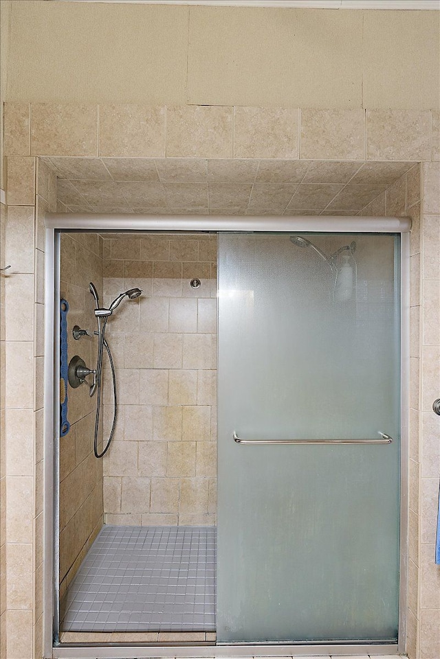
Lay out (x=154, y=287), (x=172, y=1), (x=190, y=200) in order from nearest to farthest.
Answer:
(x=172, y=1), (x=190, y=200), (x=154, y=287)

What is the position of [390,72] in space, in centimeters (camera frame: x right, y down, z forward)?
(63, -96, 170)

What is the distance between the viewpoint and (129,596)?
219cm

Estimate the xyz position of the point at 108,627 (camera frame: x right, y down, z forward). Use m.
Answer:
(-0.47, 1.26, 1.94)

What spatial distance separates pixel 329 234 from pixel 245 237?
0.34m

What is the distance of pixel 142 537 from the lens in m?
2.87

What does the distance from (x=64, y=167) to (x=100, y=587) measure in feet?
6.45

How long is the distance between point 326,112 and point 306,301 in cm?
70

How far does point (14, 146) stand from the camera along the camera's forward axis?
1661 millimetres

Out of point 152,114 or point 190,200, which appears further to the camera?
point 190,200

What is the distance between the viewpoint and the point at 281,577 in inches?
72.3

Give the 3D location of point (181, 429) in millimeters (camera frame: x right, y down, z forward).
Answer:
(-250, 655, 2998)

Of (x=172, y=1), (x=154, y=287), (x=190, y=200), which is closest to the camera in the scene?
(x=172, y=1)

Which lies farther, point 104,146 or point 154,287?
point 154,287

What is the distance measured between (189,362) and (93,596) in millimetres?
1394

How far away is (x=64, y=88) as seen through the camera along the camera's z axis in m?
1.66

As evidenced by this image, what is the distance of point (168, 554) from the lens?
2.65 metres

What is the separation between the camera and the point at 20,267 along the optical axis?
5.57 feet

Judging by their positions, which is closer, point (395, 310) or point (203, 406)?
point (395, 310)

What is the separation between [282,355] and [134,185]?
3.21ft

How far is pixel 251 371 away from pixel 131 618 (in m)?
1.22

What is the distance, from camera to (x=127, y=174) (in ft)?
6.03

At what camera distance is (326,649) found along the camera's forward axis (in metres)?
1.81
